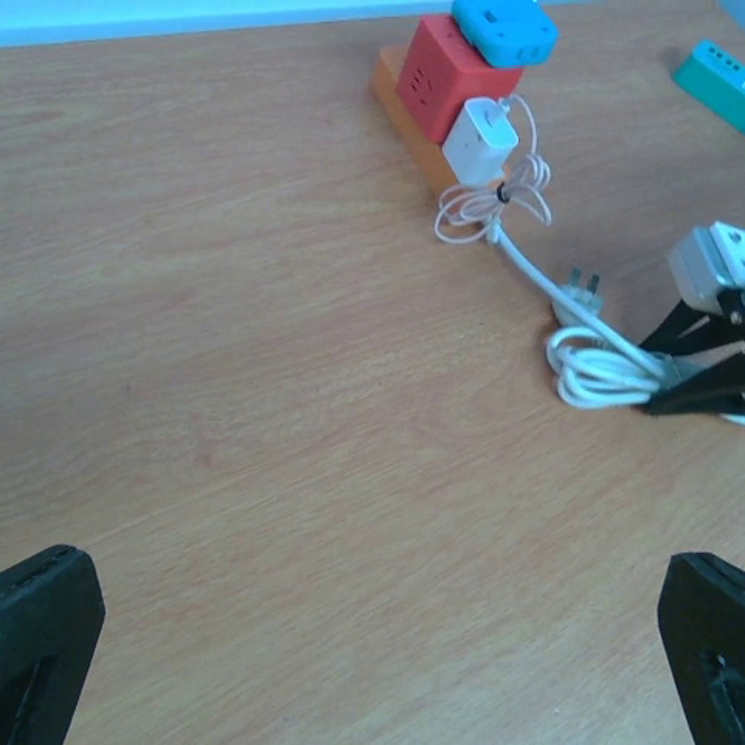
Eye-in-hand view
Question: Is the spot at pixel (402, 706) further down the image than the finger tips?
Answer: yep

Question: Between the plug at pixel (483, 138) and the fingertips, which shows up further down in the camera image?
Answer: the fingertips

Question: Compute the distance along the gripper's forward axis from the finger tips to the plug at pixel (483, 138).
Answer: 0.357m

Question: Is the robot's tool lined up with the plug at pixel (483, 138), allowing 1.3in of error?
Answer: nope

